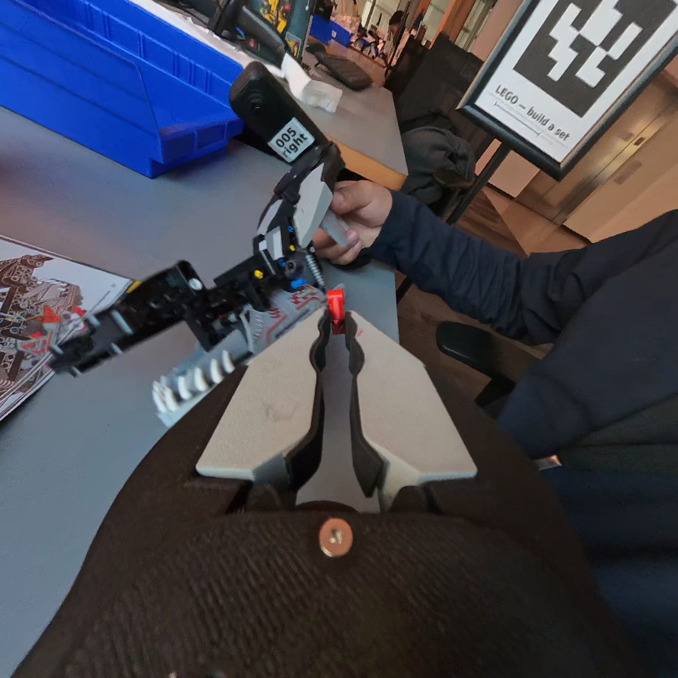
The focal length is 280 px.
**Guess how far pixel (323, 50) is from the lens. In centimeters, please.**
From the viewpoint of this photo, pixel (323, 50) is 102.0 cm away.

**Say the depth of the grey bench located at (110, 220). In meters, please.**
In camera coordinates, the grey bench located at (110, 220) has a depth of 0.257 m.

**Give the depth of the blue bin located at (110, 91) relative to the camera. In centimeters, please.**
Relative to the camera, the blue bin located at (110, 91) sits at a depth of 25.8 cm.

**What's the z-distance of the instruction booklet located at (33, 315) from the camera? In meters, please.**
Measured from the camera, the instruction booklet located at (33, 315) is 0.180 m away.

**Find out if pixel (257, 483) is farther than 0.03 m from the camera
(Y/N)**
Y.

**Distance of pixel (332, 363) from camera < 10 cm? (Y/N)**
N.

